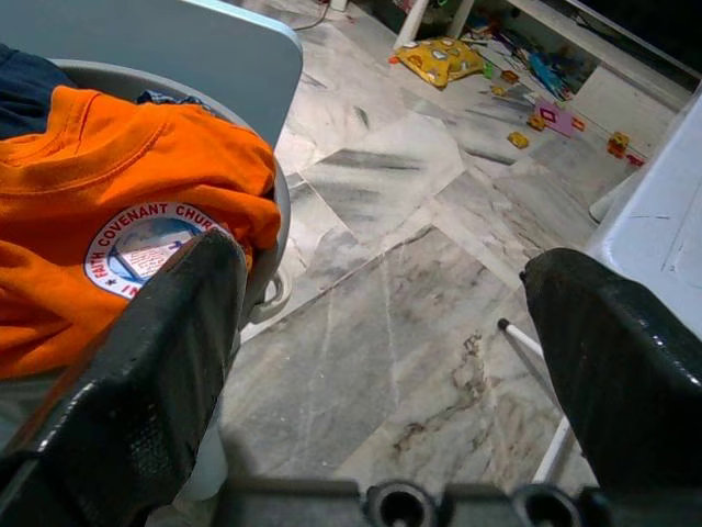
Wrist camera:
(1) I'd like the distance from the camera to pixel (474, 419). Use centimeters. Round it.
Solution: 93
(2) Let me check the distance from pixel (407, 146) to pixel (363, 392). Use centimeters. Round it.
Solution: 85
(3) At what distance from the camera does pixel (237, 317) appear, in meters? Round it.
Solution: 0.10
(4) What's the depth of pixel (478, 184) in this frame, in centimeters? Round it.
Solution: 142
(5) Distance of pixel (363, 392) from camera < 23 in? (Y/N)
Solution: N.
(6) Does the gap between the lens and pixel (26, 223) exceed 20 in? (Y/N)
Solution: N.
